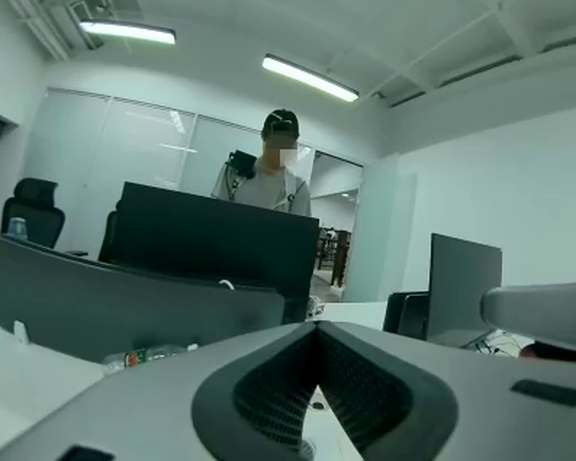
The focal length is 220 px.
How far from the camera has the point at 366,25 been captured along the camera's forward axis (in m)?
1.821

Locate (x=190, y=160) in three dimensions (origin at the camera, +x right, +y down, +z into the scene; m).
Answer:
(-1.198, -0.840, 2.511)

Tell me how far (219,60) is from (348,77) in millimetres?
1924

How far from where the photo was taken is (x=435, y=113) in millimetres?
2325

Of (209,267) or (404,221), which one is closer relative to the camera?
(209,267)

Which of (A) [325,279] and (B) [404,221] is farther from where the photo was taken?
(A) [325,279]

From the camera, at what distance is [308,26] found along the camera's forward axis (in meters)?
2.067

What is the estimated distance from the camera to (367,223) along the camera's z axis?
9.482 feet

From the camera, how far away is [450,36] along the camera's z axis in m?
1.159

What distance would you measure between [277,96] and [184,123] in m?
1.302

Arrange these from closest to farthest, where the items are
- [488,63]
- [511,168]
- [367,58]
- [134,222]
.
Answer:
[134,222] → [511,168] → [488,63] → [367,58]

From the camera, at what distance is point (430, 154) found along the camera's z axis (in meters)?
2.331

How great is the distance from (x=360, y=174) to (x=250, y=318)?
3.172 m

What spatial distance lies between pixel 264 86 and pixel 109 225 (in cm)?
251.5

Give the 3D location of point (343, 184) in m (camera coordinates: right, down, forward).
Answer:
(0.916, -0.765, 3.520)

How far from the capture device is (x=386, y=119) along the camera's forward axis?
329.5 centimetres

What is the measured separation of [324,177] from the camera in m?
3.463

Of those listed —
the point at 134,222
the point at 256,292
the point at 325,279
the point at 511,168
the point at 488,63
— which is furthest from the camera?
the point at 325,279

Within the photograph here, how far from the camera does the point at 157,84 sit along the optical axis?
2292 mm

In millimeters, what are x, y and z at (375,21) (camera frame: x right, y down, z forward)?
(926, -2374, 1728)

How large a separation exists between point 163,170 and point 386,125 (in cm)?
350.0

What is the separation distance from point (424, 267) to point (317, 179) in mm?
2081

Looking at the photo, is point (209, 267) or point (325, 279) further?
point (325, 279)
